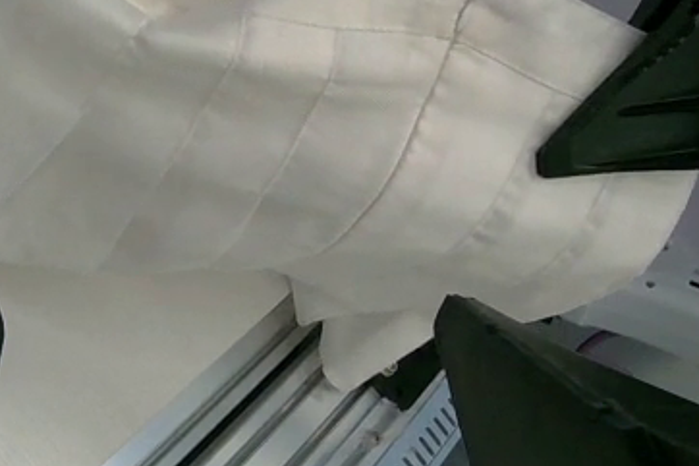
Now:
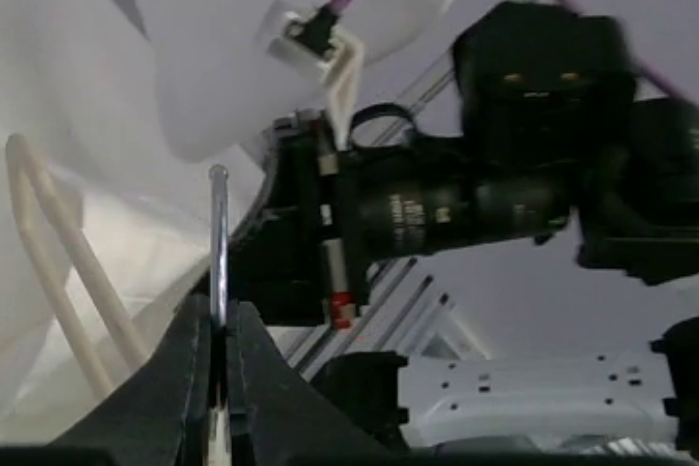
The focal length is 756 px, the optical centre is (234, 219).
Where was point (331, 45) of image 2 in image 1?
moved
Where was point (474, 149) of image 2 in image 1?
moved
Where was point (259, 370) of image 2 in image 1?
on the gripper
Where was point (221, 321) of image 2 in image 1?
on the gripper
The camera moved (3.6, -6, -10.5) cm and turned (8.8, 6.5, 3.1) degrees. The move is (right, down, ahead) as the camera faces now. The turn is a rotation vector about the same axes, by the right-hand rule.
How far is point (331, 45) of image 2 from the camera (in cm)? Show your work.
Same point in image 1: it moved, so can't triangulate
Estimated depth ≈ 34.6 cm
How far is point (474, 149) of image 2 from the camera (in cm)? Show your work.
Same point in image 1: it moved, so can't triangulate
Estimated depth ≈ 33.9 cm
